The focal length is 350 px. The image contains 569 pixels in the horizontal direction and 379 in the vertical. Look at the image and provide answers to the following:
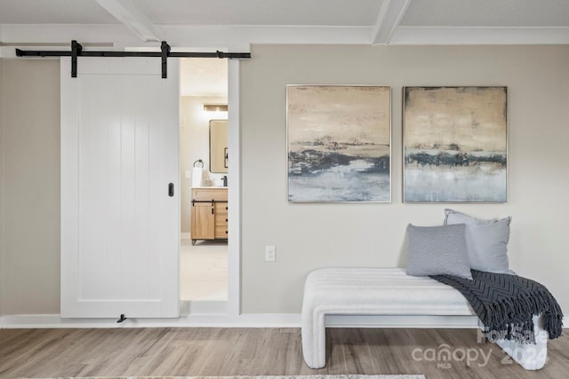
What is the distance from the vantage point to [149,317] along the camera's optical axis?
2.78 m

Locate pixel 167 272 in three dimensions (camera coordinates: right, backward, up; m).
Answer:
(-0.92, -2.78, -0.65)

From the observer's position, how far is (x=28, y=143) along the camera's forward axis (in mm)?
2814

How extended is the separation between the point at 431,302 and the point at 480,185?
44.9 inches

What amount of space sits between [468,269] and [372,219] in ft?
2.49

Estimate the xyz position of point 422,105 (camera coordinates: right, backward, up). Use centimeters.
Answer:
(109, -279, 66)

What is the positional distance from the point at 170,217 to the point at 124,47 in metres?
1.40

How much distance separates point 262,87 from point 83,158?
1.51 meters

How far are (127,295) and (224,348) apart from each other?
36.4 inches

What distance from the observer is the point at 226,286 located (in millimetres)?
3453

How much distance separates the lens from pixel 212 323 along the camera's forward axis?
2.81 metres

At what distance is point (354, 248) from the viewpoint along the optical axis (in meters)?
2.83

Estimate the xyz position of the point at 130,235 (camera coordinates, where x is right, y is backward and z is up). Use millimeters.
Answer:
(-1212, -2787, -363)

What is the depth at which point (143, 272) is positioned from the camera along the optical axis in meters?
2.78

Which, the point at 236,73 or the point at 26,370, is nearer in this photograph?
the point at 26,370

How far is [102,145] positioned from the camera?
2.78 metres

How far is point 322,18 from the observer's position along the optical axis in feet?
8.66

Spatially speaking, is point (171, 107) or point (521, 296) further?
point (171, 107)

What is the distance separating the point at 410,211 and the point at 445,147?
1.88 feet

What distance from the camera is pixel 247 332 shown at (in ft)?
8.90

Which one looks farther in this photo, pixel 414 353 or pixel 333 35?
pixel 333 35
